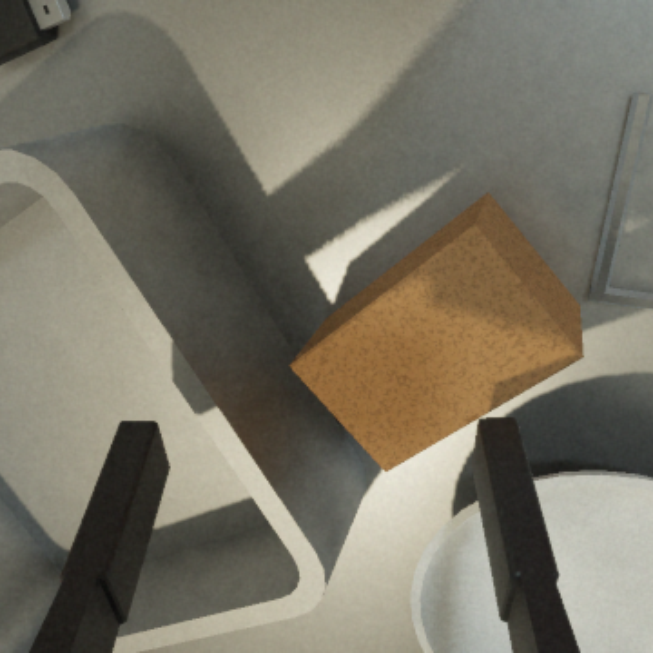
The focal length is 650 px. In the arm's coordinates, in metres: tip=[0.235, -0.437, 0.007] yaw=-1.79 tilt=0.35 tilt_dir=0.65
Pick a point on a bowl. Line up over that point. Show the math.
Bowl: pixel (632, 575)
Going straight down, the gripper lands at: (339, 407)
Error right in the picture ~ 0.087 m
Error up in the picture ~ -0.067 m
Picture right, in the arm's axes = (cos(yaw), sin(yaw)) = (cos(-1.79), sin(-1.79)) = (-0.217, -0.976)
Picture up, in the arm's axes = (-sin(yaw), cos(yaw)) = (0.976, -0.217)
Move = error right * picture right + error up * picture up = 0.087 * (-0.217, -0.976) + (-0.067) * (0.976, -0.217) = (-0.084, -0.070) m
New position = tip + move = (0.235, -0.437) + (-0.084, -0.070) = (0.151, -0.507) m
Length of the move = sqrt((-0.084)**2 + (-0.070)**2) = 0.109 m
Lined up before the move (within 0.02 m)? 0.109 >= 0.02, so no
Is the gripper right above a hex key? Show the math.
Hex key: pixel (619, 216)
Going straight down, the gripper lands at: (339, 407)
Error right in the picture ~ 0.066 m
Error up in the picture ~ 0.049 m
Picture right, in the arm's axes = (cos(yaw), sin(yaw)) = (cos(-1.79), sin(-1.79)) = (-0.217, -0.976)
Picture up, in the arm's axes = (-sin(yaw), cos(yaw)) = (0.976, -0.217)
Move = error right * picture right + error up * picture up = 0.066 * (-0.217, -0.976) + 0.049 * (0.976, -0.217) = (0.034, -0.075) m
New position = tip + move = (0.235, -0.437) + (0.034, -0.075) = (0.269, -0.512) m
Length of the move = sqrt(0.034**2 + (-0.075)**2) = 0.082 m
Lined up (within 0.02 m)? 0.082 >= 0.02, so no
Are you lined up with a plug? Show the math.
Plug: pixel (0, 28)
Going straight down, the gripper lands at: (339, 407)
Error right in the picture ~ -0.105 m
Error up in the picture ~ 0.093 m
Picture right, in the arm's axes = (cos(yaw), sin(yaw)) = (cos(-1.79), sin(-1.79)) = (-0.217, -0.976)
Picture up, in the arm's axes = (-sin(yaw), cos(yaw)) = (0.976, -0.217)
Move = error right * picture right + error up * picture up = -0.105 * (-0.217, -0.976) + 0.093 * (0.976, -0.217) = (0.114, 0.082) m
New position = tip + move = (0.235, -0.437) + (0.114, 0.082) = (0.349, -0.355) m
Length of the move = sqrt(0.114**2 + 0.082**2) = 0.140 m
Lined up (within 0.02 m)? 0.140 >= 0.02, so no
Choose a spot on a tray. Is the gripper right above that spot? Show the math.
Tray: pixel (33, 381)
Going straight down, the gripper lands at: (339, 407)
Error right in the picture ~ -0.131 m
Error up in the picture ~ -0.028 m, after correcting for the viewing angle (in raw pixels, the point is above the landing spot)
Picture right, in the arm's axes = (cos(yaw), sin(yaw)) = (cos(-1.79), sin(-1.79)) = (-0.217, -0.976)
Picture up, in the arm's axes = (-sin(yaw), cos(yaw)) = (0.976, -0.217)
Move = error right * picture right + error up * picture up = -0.131 * (-0.217, -0.976) + (-0.028) * (0.976, -0.217) = (0.001, 0.134) m
New position = tip + move = (0.235, -0.437) + (0.001, 0.134) = (0.236, -0.303) m
Length of the move = sqrt(0.001**2 + 0.134**2) = 0.134 m
Lined up (within 0.02 m)? 0.134 >= 0.02, so no
